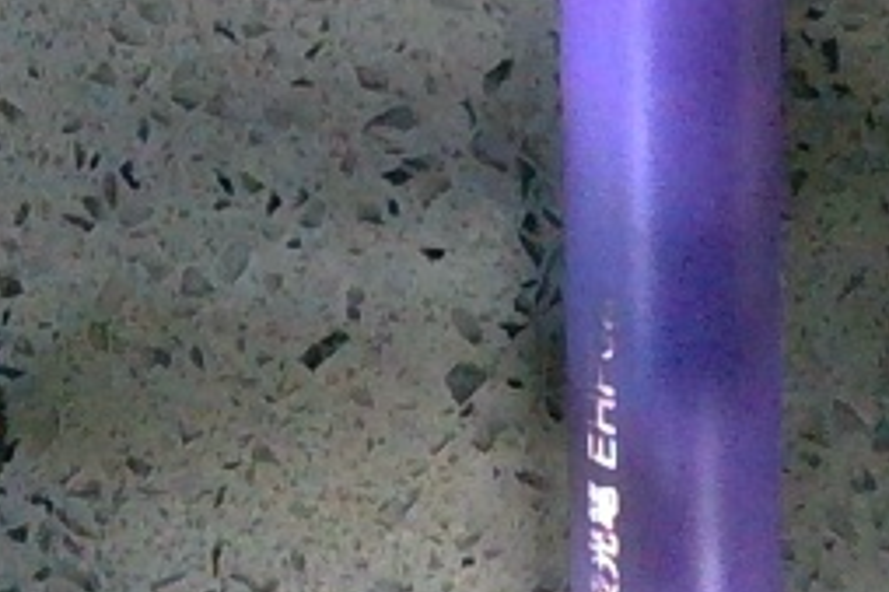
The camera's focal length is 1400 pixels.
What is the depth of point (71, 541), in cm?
10.6
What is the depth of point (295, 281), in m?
0.11
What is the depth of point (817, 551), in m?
0.11
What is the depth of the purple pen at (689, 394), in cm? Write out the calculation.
True span ≈ 1.4 cm
Edges: (568, 394), (778, 394)
Apparent span = 778 − 568 = 210 px
Depth = focal length × true span ÷ apparent span = 1400 × 1.4 ÷ 210 = 9.3 cm
